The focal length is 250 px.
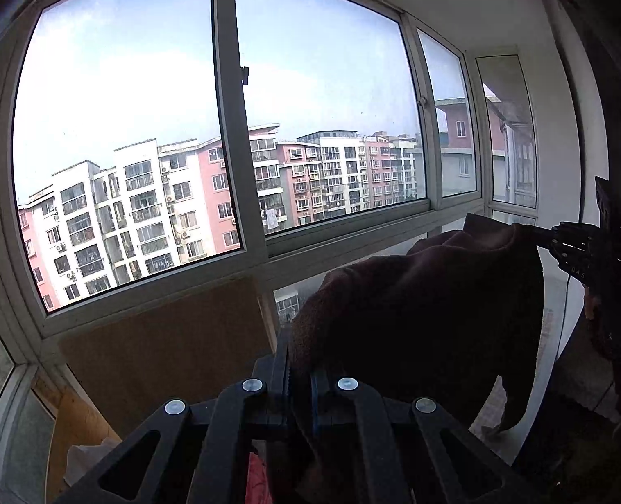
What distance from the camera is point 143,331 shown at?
43.2 cm

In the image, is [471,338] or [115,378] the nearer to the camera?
[471,338]

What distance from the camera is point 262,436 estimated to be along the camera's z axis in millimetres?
61

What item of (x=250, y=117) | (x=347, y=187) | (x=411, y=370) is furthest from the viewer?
(x=347, y=187)

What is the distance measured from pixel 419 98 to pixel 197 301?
0.95 m

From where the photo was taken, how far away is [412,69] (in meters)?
0.68

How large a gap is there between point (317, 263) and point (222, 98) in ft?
1.51

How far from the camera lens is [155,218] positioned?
1.483 ft

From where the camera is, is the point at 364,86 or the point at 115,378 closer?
the point at 115,378

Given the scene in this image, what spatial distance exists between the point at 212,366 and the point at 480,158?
4.753ft

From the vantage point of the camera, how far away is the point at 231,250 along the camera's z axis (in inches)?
21.29

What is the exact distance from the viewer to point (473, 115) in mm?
906

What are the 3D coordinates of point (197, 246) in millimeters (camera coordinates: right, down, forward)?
(-250, -16, 513)

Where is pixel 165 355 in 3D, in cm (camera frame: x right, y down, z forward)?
(-33.0, 23.3, 46.3)

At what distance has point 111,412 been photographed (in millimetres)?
392

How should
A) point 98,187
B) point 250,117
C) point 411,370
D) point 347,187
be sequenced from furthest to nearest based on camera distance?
point 347,187
point 250,117
point 98,187
point 411,370

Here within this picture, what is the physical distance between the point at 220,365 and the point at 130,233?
37.2 centimetres

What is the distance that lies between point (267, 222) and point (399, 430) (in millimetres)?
559

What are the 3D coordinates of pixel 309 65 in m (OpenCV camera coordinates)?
(0.004, -0.492, 0.522)

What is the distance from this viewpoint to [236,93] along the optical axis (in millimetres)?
429

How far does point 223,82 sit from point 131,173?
266 millimetres

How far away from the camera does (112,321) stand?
1.294 feet

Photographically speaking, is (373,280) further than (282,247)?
No
